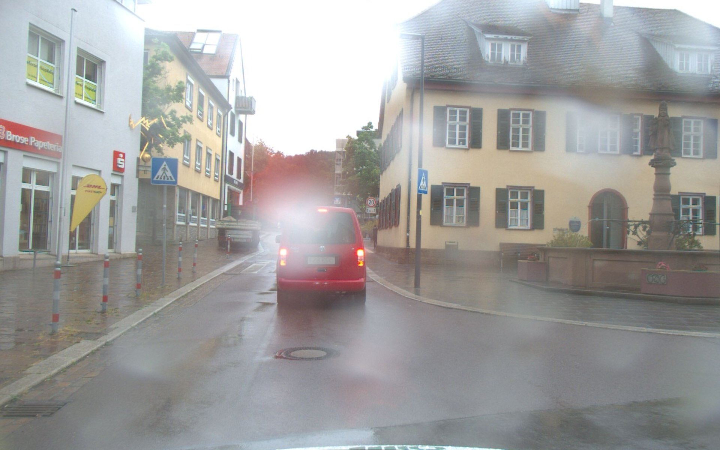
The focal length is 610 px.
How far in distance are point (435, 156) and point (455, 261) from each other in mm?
4099

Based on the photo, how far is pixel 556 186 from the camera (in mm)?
24820

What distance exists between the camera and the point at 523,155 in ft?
81.3

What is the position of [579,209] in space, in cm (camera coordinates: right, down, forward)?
(867, -46, 2456)

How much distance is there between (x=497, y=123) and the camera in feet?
81.2

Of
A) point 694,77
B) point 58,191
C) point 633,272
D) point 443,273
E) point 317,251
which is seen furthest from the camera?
point 694,77

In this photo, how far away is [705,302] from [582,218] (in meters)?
12.6

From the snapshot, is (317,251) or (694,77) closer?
(317,251)

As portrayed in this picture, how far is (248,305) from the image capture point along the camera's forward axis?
36.8 feet

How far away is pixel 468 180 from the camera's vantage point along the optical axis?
2460cm

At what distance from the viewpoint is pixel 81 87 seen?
19.2 m

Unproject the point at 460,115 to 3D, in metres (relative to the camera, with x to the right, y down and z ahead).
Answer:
(4.52, -4.84, 28.97)

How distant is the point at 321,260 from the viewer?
10979mm

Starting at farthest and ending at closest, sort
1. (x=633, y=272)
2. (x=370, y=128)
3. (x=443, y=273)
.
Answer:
(x=370, y=128), (x=443, y=273), (x=633, y=272)

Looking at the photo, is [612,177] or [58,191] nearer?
[58,191]

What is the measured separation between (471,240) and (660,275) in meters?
11.6

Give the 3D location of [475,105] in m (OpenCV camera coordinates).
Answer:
(4.46, -4.53, 24.74)

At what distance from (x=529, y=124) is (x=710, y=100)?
750cm

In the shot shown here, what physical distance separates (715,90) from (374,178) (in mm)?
21797

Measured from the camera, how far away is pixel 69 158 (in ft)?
59.5

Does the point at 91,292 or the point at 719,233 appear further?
the point at 719,233

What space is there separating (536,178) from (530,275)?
9065 millimetres

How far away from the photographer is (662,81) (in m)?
25.4
